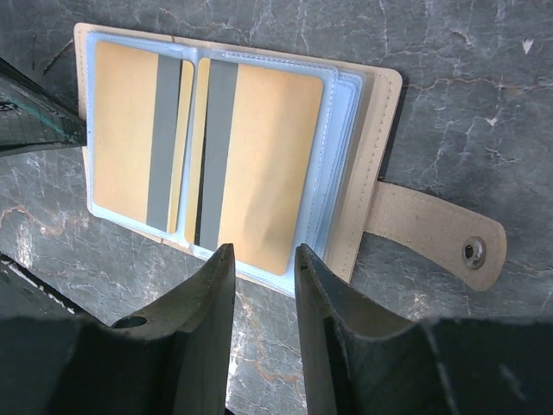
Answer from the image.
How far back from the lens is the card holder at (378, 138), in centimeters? 13.9 cm
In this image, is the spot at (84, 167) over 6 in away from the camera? yes
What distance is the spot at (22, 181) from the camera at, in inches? 9.8 in
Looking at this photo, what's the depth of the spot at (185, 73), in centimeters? 16.4 cm
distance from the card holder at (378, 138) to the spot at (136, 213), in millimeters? 129 mm
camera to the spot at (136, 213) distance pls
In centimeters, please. 19.7 cm
